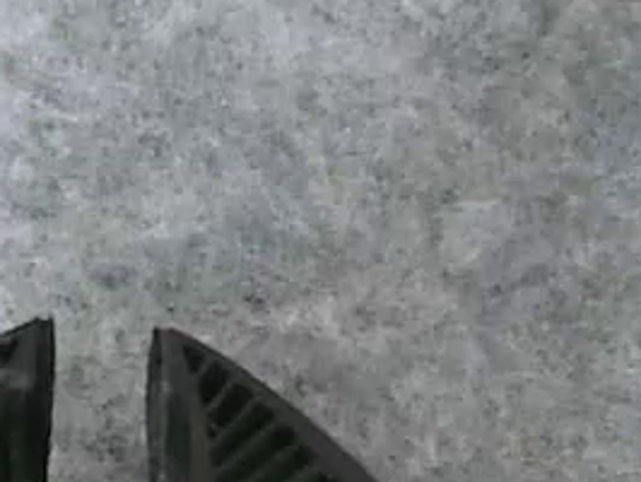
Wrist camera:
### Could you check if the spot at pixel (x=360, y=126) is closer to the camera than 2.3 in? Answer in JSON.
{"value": false}

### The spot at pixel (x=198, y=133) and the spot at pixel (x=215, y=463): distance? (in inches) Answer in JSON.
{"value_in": 1.9}

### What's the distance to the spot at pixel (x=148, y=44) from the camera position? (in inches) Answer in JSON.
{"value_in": 5.5}

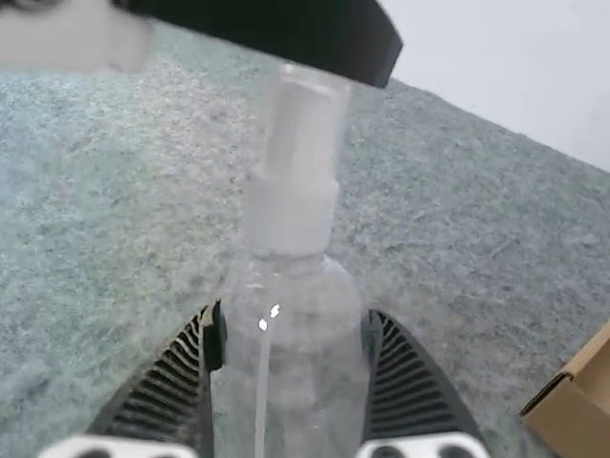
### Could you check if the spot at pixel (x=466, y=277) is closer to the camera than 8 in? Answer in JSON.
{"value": false}

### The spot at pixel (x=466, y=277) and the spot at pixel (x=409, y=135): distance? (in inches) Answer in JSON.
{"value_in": 6.2}

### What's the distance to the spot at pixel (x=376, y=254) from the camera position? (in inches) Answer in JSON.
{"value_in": 11.5}

